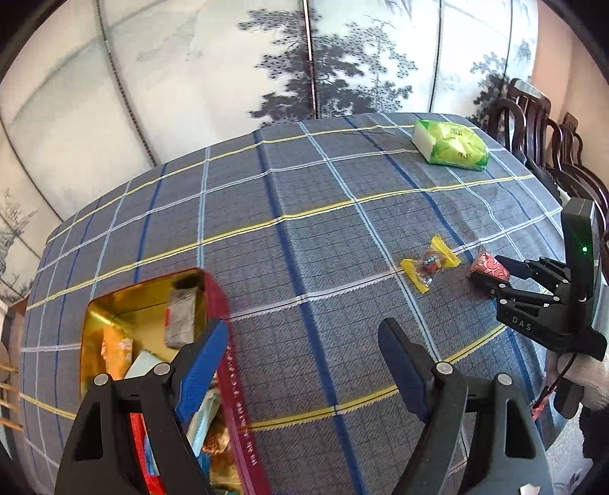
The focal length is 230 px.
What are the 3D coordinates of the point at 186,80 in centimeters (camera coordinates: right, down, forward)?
(-28.6, -43.7, 39.8)

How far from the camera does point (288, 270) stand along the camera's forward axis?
0.797 ft

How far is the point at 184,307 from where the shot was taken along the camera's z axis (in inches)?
7.75

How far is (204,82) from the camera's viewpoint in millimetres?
419

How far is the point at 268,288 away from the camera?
0.23 meters

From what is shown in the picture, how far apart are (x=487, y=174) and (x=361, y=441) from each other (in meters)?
0.47

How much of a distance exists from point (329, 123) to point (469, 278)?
1.333 feet

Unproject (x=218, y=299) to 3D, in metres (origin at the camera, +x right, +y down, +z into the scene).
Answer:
(-0.077, 0.037, 0.200)

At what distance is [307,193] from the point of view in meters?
0.31

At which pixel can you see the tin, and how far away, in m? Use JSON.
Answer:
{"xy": [213, 305], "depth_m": 0.184}

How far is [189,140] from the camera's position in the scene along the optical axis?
1.777 feet

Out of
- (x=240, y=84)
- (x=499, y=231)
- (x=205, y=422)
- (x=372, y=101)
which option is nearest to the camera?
(x=205, y=422)

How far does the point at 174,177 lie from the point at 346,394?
1.451 ft

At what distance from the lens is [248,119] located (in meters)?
0.54

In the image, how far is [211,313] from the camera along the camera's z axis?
17.2 cm

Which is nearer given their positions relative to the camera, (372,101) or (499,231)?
(499,231)

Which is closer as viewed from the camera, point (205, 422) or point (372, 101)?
point (205, 422)

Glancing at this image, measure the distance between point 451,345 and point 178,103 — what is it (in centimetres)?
71.7
